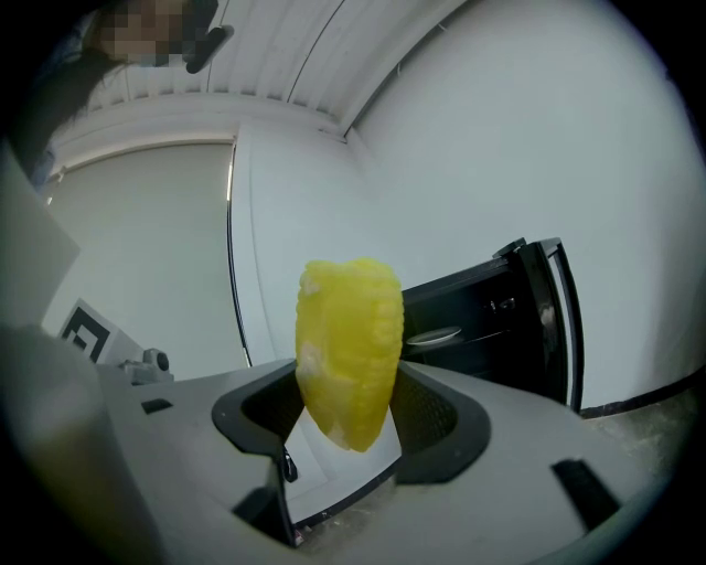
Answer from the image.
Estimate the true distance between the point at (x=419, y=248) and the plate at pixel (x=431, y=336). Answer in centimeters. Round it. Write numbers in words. sixty-nine centimetres
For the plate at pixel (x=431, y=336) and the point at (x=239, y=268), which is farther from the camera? the point at (x=239, y=268)
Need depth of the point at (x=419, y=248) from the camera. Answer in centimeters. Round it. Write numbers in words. one hundred two centimetres
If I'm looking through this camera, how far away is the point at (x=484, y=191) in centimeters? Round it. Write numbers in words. sixty-eight centimetres
